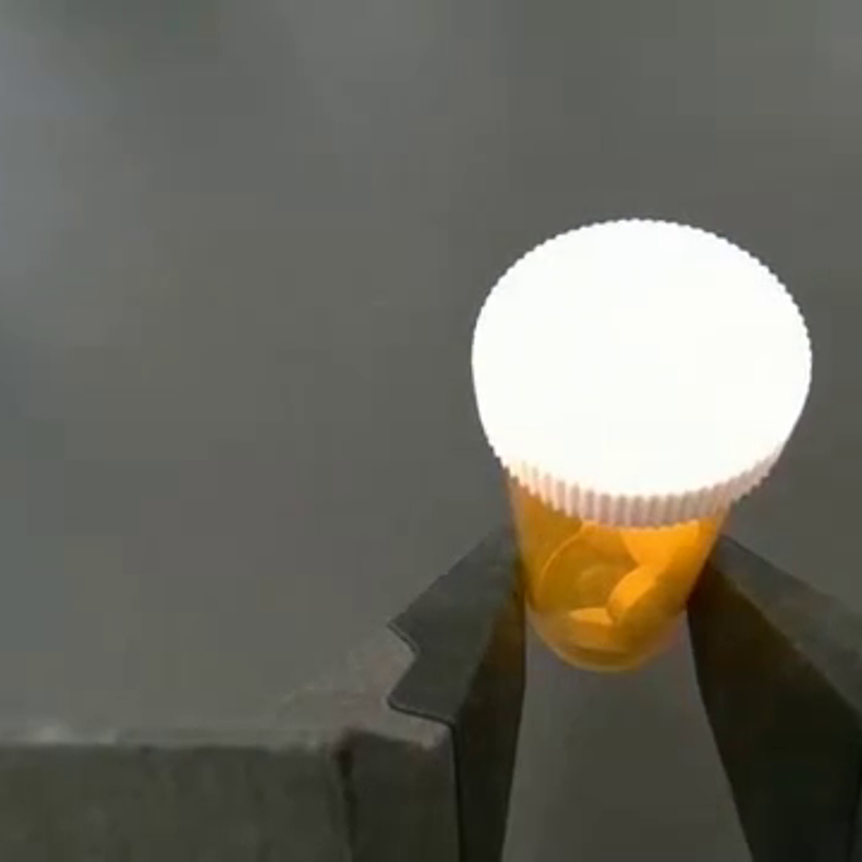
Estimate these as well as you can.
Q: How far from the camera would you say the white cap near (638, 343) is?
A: 66 millimeters.
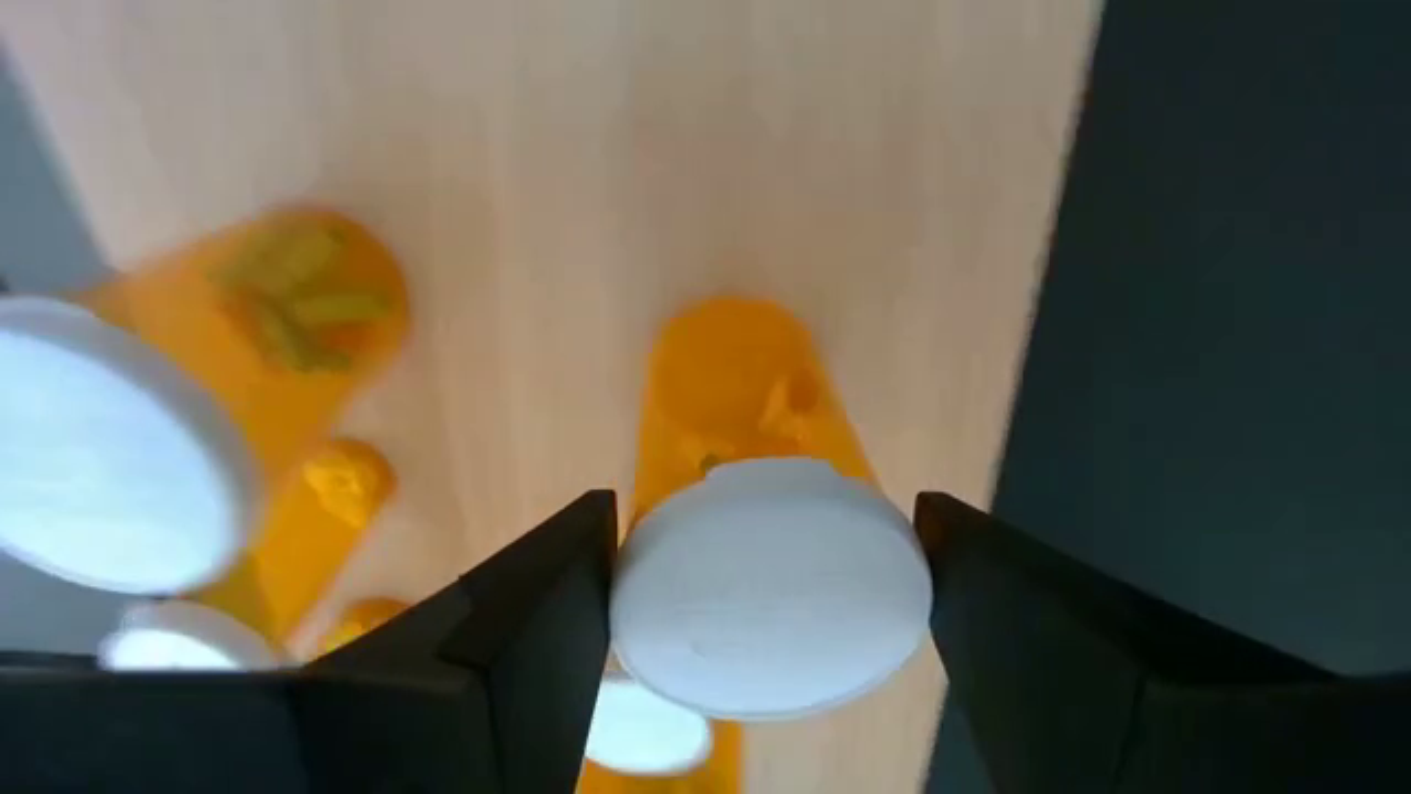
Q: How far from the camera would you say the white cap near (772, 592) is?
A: 89 millimeters.
